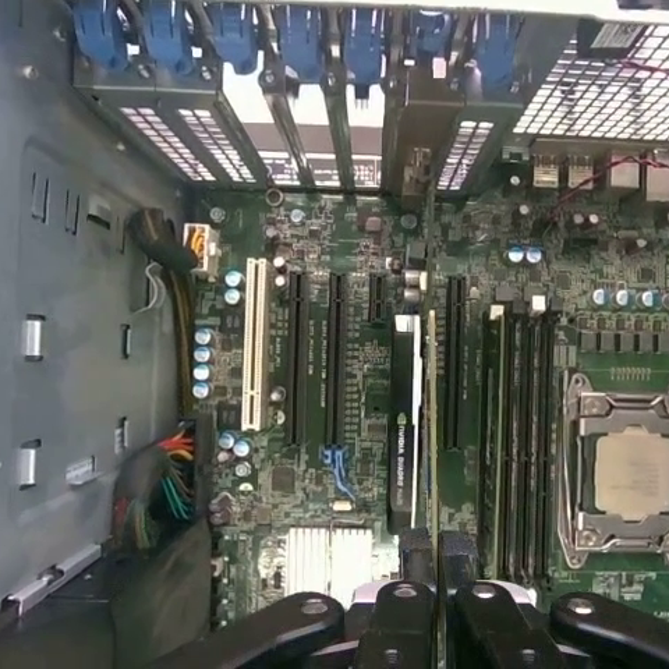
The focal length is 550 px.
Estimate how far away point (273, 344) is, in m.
0.287
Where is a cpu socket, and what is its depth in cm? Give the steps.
Pixel: (630, 494)
Opposite edges: (631, 395), (631, 551)
Size in pixels = 551 - 395 = 156 px
Real size ≈ 8.2 cm
Depth = focal length · real size / size in pixels = 550 · 8.2 / 156 = 28.9 cm
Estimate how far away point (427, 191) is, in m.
0.255
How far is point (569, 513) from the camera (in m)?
0.288
